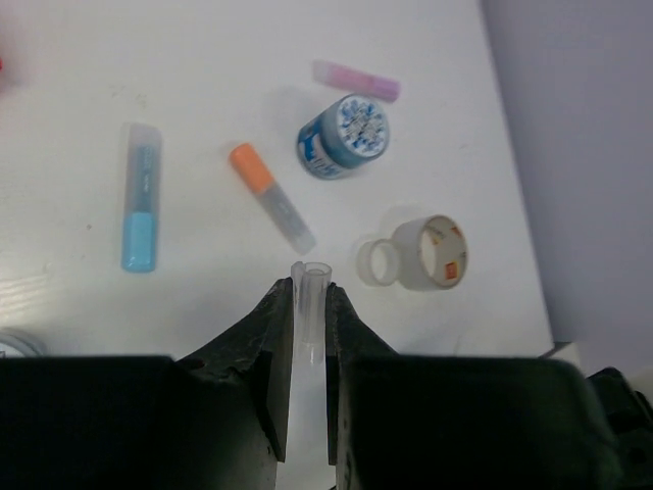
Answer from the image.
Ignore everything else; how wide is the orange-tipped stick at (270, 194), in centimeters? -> About 2.4 cm
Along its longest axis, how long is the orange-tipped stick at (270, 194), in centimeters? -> About 11.9 cm
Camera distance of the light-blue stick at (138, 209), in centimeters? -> About 30.7 cm
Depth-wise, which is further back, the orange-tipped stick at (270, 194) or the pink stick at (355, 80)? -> The pink stick
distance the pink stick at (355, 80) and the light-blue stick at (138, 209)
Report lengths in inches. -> About 11.1 in
